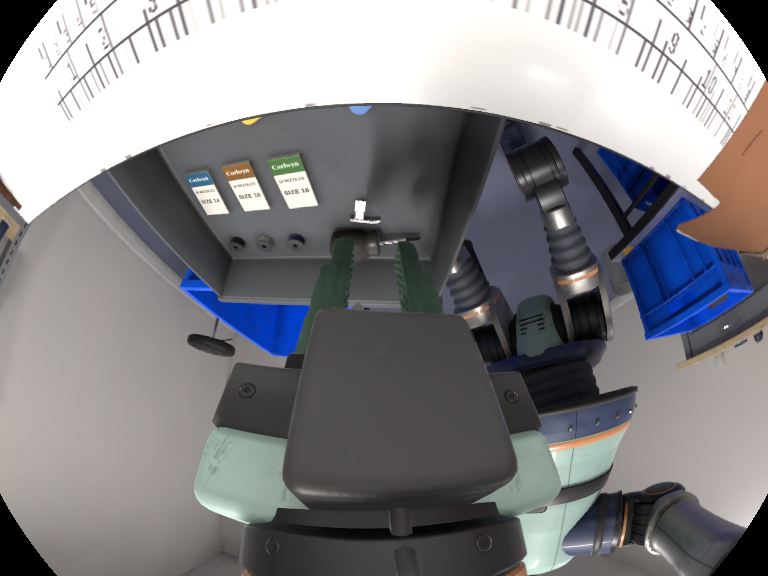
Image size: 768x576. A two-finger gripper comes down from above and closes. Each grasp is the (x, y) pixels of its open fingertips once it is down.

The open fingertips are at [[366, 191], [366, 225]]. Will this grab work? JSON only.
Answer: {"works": false, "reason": "blocked"}

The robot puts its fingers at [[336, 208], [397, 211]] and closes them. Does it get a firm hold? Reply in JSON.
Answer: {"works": true}

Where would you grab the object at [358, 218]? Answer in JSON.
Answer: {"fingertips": [[340, 207], [393, 211]]}

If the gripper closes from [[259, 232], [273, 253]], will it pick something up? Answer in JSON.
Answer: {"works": false, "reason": "blocked"}

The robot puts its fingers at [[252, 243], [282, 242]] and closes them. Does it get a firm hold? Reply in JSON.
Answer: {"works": true}

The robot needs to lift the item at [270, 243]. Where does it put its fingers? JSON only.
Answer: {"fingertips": [[251, 238], [279, 241]]}

